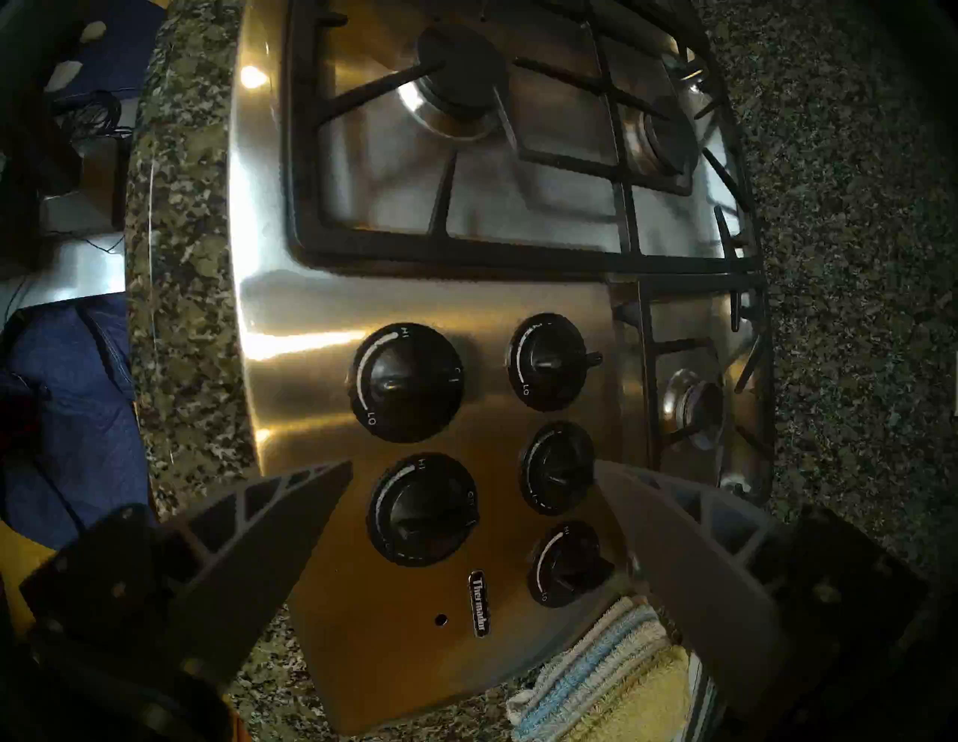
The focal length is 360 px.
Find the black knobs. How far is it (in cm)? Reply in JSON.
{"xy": [406, 380], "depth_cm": 19.6}
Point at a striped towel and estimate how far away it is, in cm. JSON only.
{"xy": [595, 674], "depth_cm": 23.1}
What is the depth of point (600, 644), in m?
0.25
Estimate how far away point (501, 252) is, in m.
0.21
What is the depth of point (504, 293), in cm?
23.9
